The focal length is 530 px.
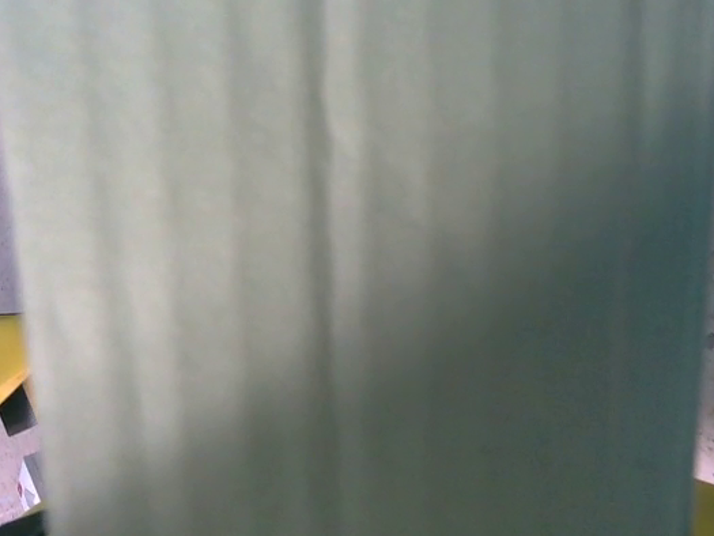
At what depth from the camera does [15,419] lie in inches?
10.79

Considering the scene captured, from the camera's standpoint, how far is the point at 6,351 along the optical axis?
200mm

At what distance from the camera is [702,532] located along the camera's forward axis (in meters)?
0.058

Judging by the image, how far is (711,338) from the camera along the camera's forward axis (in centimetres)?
10.5
